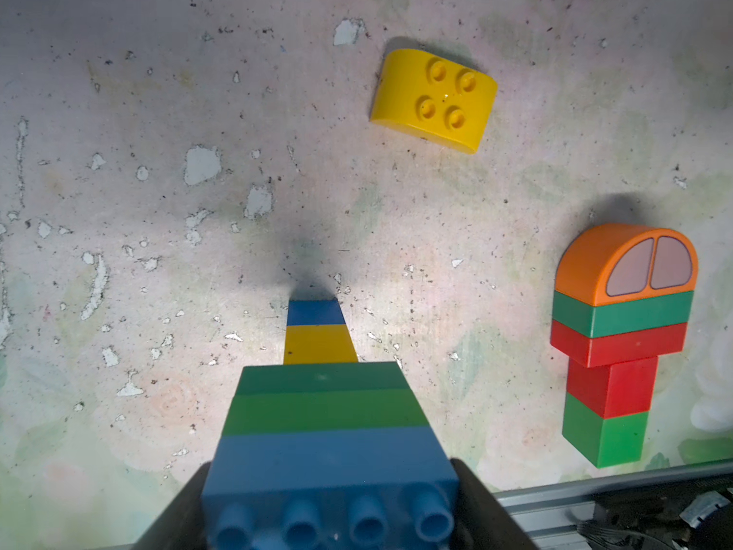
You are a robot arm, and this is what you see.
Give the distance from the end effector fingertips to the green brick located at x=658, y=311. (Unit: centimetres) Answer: Straight-line range from the fingertips to the green brick located at x=658, y=311: 21.8cm.
